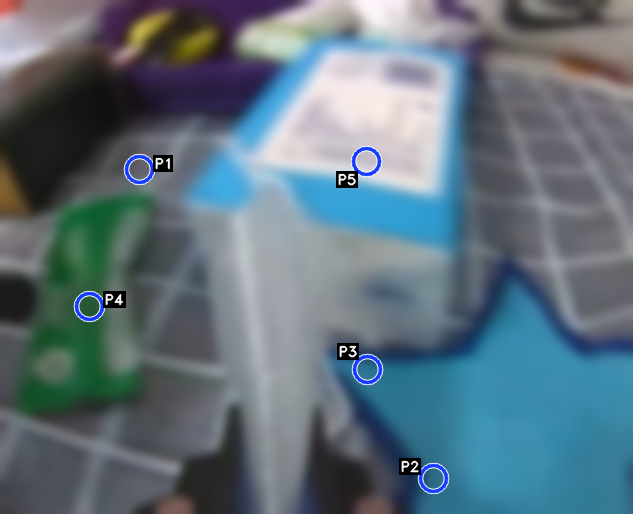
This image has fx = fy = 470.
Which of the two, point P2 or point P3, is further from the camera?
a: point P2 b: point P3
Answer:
b
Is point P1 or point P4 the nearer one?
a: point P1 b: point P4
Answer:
b
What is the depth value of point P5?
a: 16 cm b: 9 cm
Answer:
a
